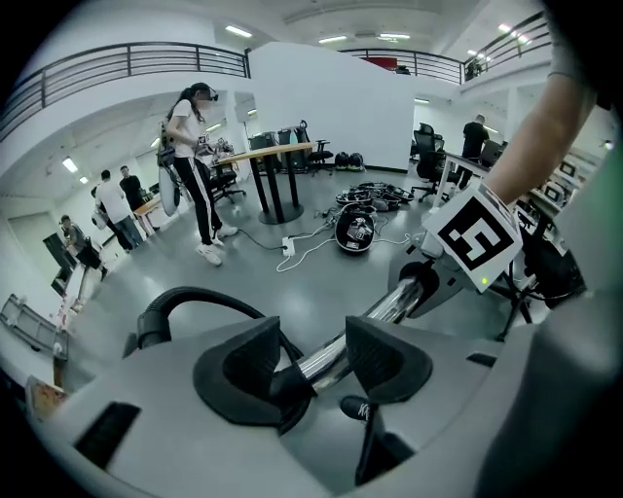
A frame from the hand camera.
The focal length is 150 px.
(1) Checking: how far is pixel x=406, y=172 from pixel x=184, y=200?
(A) 7.50 m
(B) 5.23 m
(C) 15.39 m
(D) 10.74 m
Solution: (B)
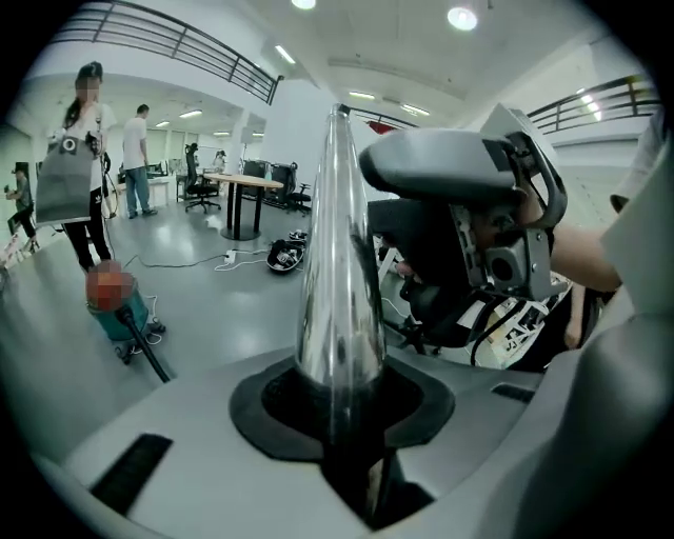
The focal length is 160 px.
(2) Checking: how far is pixel x=240, y=133 from pixel x=283, y=256?
(A) 3.96 m
(B) 8.21 m
Solution: (A)
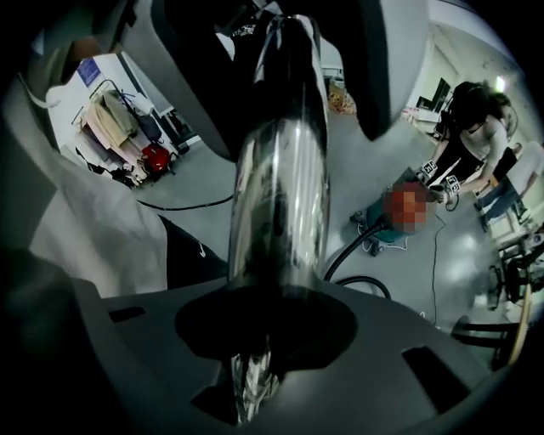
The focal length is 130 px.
(3) Checking: how far is pixel x=172, y=188 from pixel x=204, y=148?
(A) 2.35 m
(B) 1.12 m
(C) 1.62 m
(D) 0.77 m
Solution: (D)
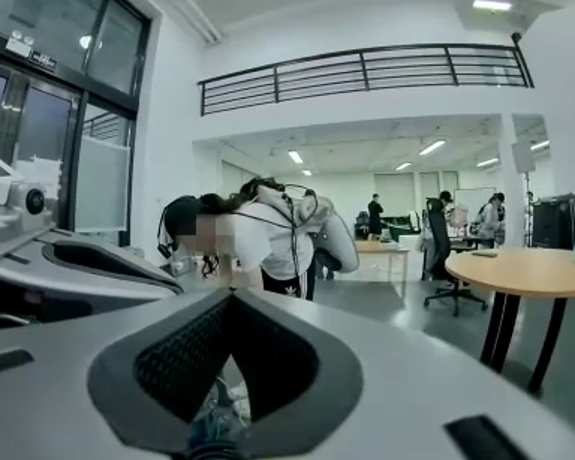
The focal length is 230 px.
(4) Checking: how far is pixel x=189, y=128 from pixel x=104, y=188?
(A) 2.03 m
(B) 4.29 m
(C) 0.96 m
(D) 9.06 m
Solution: (A)
